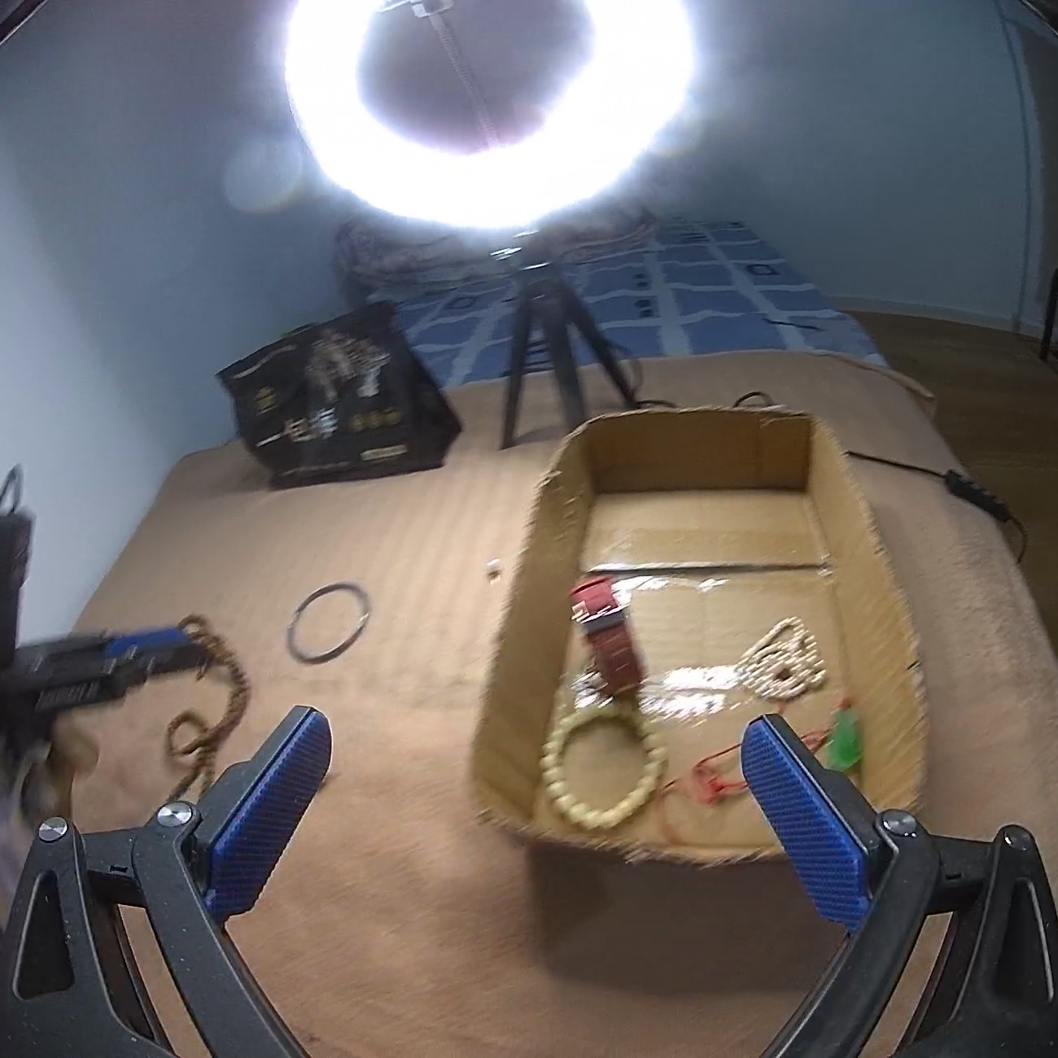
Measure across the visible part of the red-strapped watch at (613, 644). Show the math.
Real size ≈ 5.6 cm
Opposite edges: (583, 580), (634, 688)
Size in pixels = √((634 − 583)² + (688 − 580)²) = 119 px
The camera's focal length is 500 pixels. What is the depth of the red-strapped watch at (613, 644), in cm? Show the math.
Depth = focal length × real size / size in pixels = 500 × 5.6 / 119 = 23.5 cm
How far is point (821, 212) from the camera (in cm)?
107.4
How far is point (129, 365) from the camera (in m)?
0.54
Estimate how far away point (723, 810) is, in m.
0.19
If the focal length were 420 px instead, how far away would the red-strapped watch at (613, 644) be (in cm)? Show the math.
Depth = focal length × real size / size in pixels = 420 × 5.6 / 119 = 19.8 cm
